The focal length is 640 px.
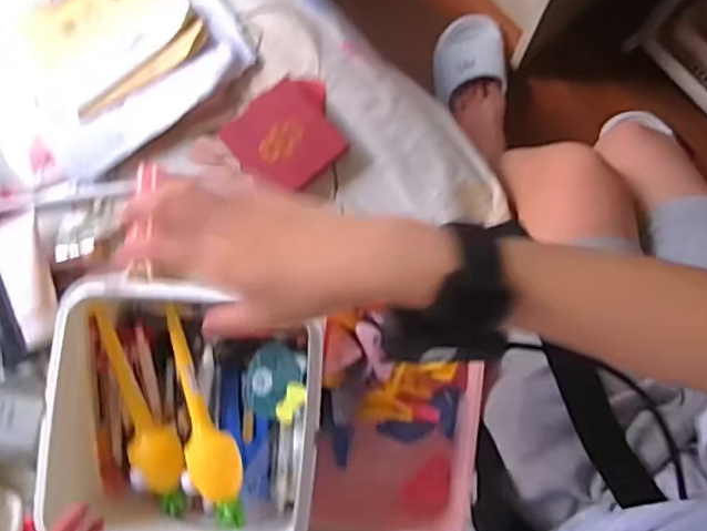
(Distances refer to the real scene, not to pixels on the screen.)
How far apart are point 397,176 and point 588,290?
28.0cm

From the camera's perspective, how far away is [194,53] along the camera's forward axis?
572mm

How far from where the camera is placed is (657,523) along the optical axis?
38.4 centimetres

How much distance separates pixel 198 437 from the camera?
509 mm

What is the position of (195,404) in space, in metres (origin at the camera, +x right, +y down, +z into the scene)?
(-0.128, 0.111, 0.514)

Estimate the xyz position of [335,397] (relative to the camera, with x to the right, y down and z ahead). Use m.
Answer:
(-0.017, 0.112, 0.550)

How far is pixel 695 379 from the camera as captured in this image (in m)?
0.323

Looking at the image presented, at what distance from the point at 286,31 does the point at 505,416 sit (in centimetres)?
39.1

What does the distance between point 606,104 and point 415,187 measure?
0.662m

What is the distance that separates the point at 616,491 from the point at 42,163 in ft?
1.806

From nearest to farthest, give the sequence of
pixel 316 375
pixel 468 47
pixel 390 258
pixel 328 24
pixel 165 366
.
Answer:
pixel 390 258 → pixel 316 375 → pixel 165 366 → pixel 328 24 → pixel 468 47

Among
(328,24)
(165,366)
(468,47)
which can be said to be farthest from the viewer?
(468,47)

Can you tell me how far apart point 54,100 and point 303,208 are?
0.363 meters

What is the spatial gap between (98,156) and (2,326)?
6.76 inches

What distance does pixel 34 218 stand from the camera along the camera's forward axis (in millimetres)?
566

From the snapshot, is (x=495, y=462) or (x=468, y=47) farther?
(x=468, y=47)

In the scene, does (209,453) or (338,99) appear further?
(338,99)

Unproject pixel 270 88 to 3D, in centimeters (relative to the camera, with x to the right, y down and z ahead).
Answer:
(-7.6, -16.1, 57.7)

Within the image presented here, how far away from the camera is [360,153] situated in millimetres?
583

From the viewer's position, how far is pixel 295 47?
58.9 centimetres

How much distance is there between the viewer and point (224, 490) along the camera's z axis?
50.0 centimetres

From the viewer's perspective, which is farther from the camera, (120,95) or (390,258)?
(120,95)

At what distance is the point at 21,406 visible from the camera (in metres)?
0.567
